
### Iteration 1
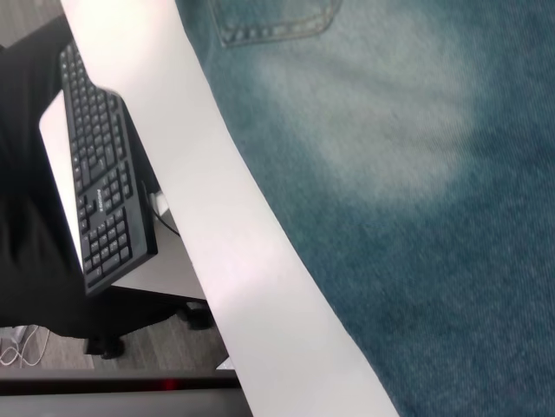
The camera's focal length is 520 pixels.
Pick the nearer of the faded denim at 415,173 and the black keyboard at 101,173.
faded denim


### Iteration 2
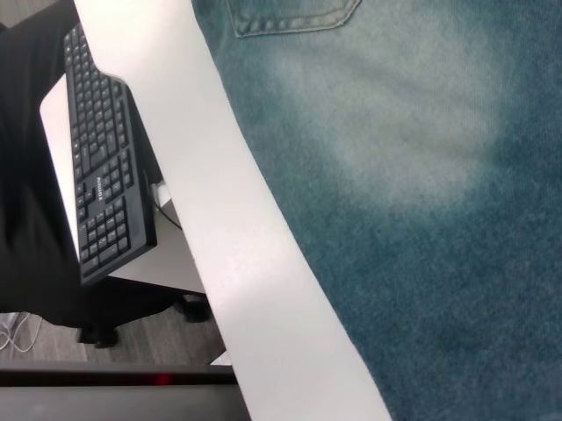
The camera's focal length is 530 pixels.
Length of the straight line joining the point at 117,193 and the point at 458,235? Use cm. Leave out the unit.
49.6

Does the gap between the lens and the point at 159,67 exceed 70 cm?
No

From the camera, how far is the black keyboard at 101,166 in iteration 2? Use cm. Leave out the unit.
66.1

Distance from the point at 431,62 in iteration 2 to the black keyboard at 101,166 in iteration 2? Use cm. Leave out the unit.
51.1

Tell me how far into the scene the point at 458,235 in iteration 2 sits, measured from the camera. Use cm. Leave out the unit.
21.7

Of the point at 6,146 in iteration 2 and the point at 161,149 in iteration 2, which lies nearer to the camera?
point at 161,149 in iteration 2

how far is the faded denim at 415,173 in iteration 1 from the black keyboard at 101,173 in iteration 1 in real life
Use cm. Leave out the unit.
52.7

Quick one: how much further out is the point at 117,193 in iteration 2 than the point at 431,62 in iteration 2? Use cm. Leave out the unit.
38.9

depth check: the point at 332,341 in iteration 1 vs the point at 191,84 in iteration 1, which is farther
point at 191,84 in iteration 1

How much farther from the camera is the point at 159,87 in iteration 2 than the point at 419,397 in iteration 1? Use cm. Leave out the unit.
15.5

